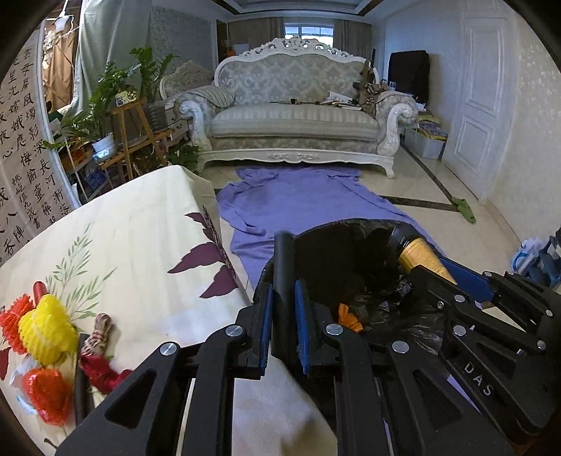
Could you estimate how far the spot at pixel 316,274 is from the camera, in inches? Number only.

12.8

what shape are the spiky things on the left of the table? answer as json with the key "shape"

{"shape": "round"}

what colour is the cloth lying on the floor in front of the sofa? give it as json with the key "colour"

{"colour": "purple"}

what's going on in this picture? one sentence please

a gripper is holding a dark stick-like object over an open bag beside a table with a patterned cloth and some small items, with an ornate sofa and plants in the background.

